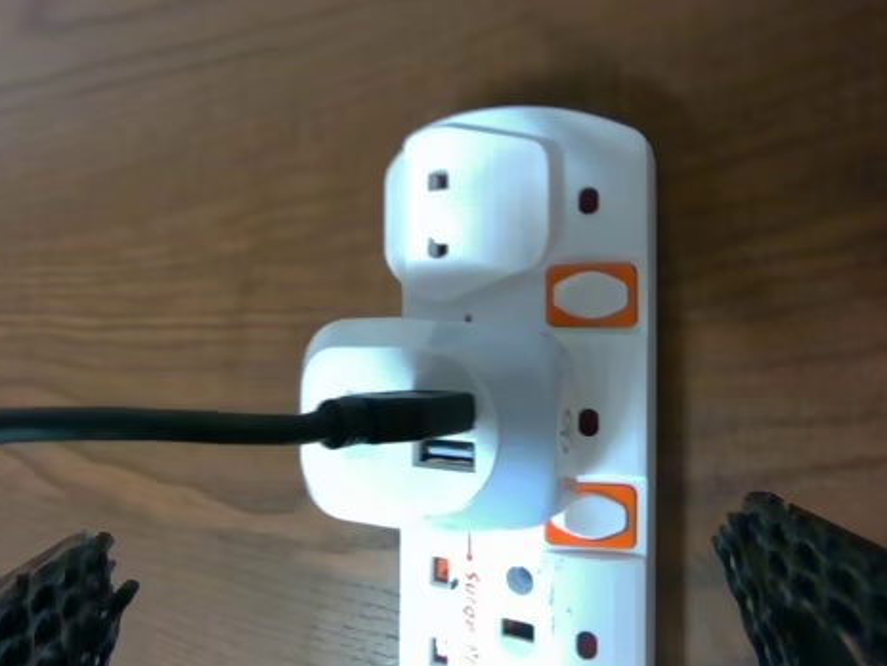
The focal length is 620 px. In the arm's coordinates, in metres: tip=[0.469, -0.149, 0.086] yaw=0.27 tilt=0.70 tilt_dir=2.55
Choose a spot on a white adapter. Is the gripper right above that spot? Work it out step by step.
White adapter: at (513, 498)
Spot straight below the gripper: (493, 519)
Error right in the picture ≈ 0.004 m
Error up in the picture ≈ 0.005 m
Picture right, in the arm's axes = (cos(yaw), sin(yaw)) = (cos(0.27), sin(0.27)) = (0.964, 0.267)
Picture up, in the arm's axes = (-sin(yaw), cos(yaw)) = (-0.267, 0.964)
Move = error right · picture right + error up · picture up = 0.004 · (0.964, 0.267) + 0.005 · (-0.267, 0.964) = (0.003, 0.006) m
New position = tip + move = (0.469, -0.149) + (0.003, 0.006) = (0.472, -0.143) m
Length of the move = √(0.003² + 0.006²) = 0.007 m
Lined up (within 0.02 m)? 0.007 < 0.02, so yes
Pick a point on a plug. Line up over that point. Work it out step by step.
Plug: at (467, 182)
Spot straight below the gripper: (493, 519)
Error right in the picture ≈ -0.015 m
Error up in the picture ≈ 0.083 m
Picture right, in the arm's axes = (cos(yaw), sin(yaw)) = (cos(0.27), sin(0.27)) = (0.964, 0.267)
Picture up, in the arm's axes = (-sin(yaw), cos(yaw)) = (-0.267, 0.964)
Move = error right · picture right + error up · picture up = -0.015 · (0.964, 0.267) + 0.083 · (-0.267, 0.964) = (-0.037, 0.076) m
New position = tip + move = (0.469, -0.149) + (-0.037, 0.076) = (0.432, -0.073) m
Length of the move = √((-0.037)² + 0.076²) = 0.085 m
Lined up before the move (within 0.02 m)? 0.085 ≥ 0.02, so no
